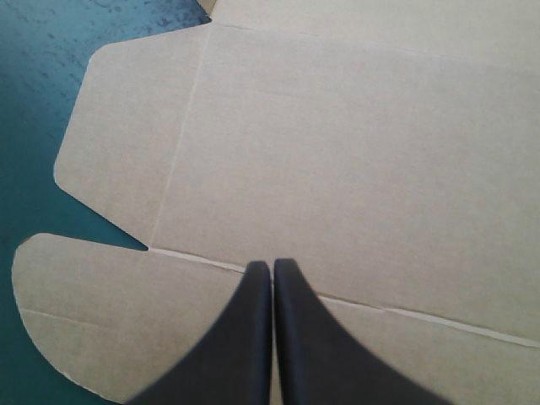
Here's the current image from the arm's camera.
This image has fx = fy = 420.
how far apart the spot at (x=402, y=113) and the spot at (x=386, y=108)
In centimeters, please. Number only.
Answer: 1.2
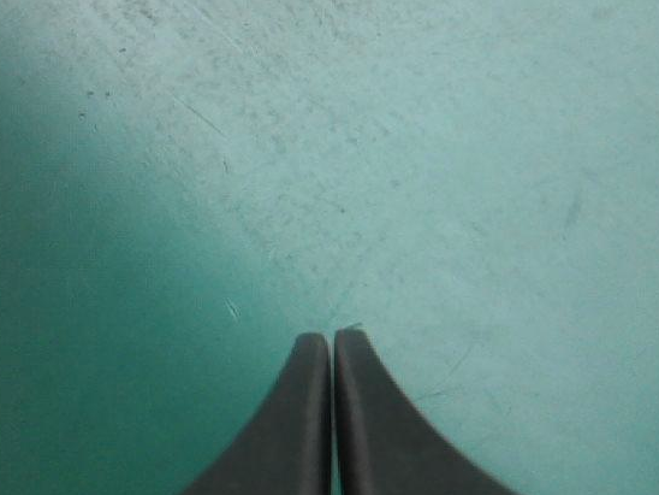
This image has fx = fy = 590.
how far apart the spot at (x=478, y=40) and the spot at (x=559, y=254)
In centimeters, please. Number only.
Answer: 10.9
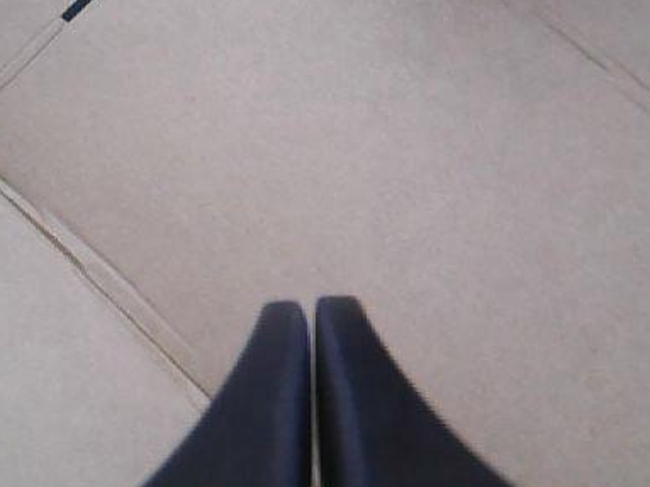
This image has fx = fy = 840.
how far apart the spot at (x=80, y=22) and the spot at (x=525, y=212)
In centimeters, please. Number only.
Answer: 19.8
